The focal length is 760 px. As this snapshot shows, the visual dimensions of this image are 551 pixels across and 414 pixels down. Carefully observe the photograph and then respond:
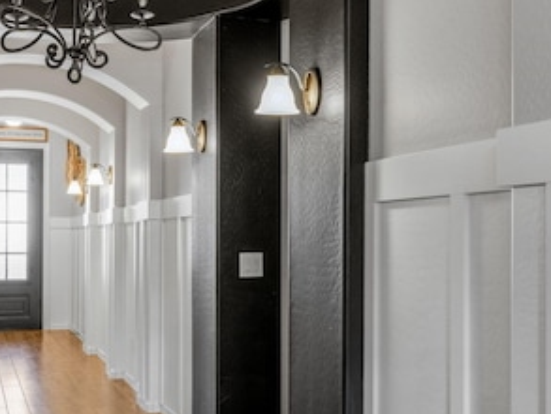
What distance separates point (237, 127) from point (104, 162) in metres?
4.14

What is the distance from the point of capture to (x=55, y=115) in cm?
863

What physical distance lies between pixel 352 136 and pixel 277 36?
6.13 feet

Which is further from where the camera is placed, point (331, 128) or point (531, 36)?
point (331, 128)

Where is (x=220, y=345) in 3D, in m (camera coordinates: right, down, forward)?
(-0.31, 0.79, 4.29)

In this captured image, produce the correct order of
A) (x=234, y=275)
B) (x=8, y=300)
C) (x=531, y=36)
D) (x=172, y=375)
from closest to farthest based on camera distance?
(x=531, y=36)
(x=234, y=275)
(x=172, y=375)
(x=8, y=300)

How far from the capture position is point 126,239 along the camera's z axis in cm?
670

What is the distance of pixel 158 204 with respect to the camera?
18.6 ft

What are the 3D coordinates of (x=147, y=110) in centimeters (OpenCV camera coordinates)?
(-101, -76, 596)

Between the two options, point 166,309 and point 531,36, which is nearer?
point 531,36

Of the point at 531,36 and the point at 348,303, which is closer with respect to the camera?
the point at 531,36

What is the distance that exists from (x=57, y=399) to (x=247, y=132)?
3108 millimetres

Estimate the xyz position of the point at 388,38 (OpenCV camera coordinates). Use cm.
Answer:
(40, -60, 278)

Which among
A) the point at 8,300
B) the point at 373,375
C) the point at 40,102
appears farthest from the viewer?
the point at 8,300

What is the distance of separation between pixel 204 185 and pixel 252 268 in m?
0.58

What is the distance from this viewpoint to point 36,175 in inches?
441

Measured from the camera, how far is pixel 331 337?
2.89 metres

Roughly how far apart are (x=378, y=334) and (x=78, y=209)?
910cm

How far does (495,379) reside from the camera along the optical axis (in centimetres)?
215

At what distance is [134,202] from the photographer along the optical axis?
643 centimetres

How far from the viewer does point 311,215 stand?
10.2ft

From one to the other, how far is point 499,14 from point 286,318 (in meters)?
2.61

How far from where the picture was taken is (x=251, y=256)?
438 centimetres
